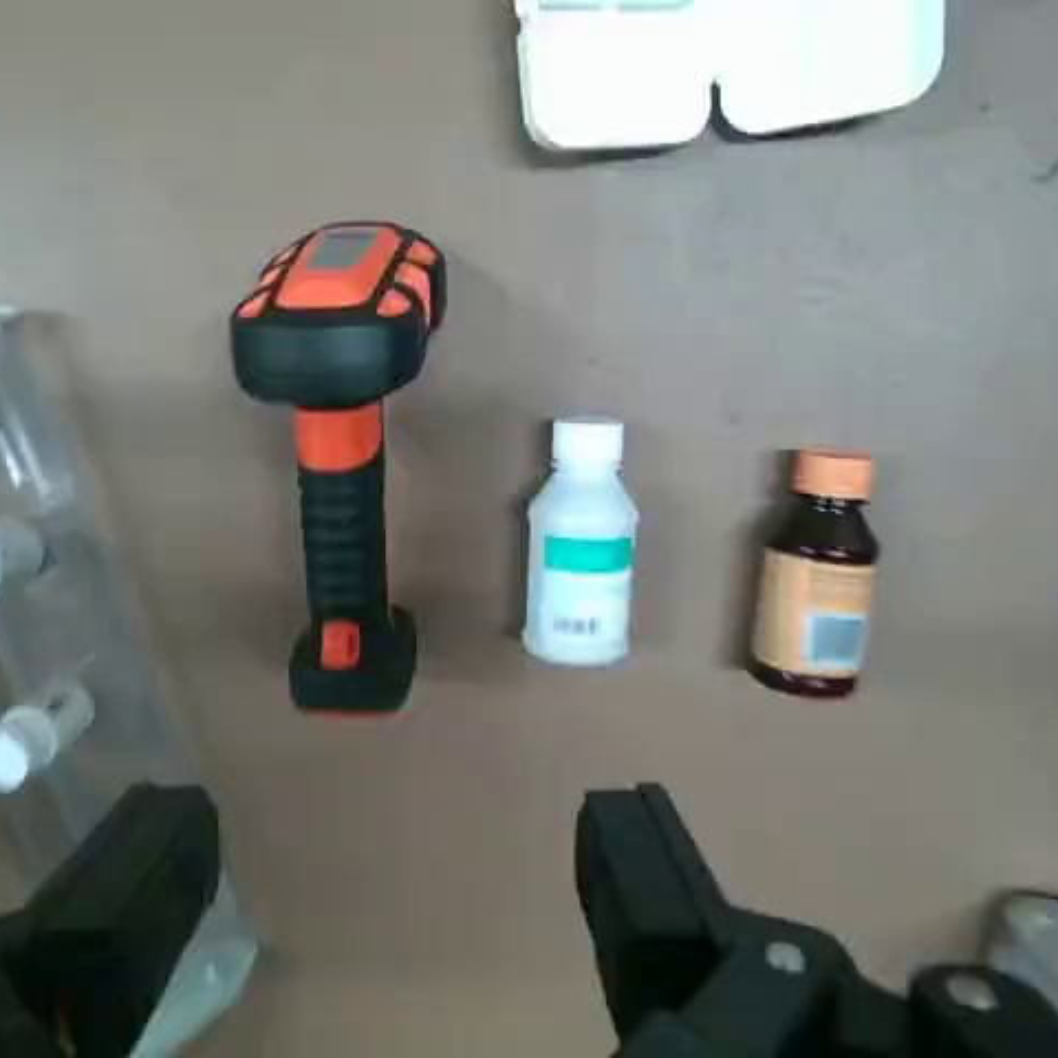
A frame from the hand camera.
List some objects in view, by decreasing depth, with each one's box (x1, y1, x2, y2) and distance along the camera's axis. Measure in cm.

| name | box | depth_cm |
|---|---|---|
| brown medicine bottle | [752, 450, 879, 699] | 34.5 |
| white plastic bottle | [525, 417, 639, 666] | 34.3 |
| orange black barcode scanner | [231, 223, 445, 714] | 27.7 |

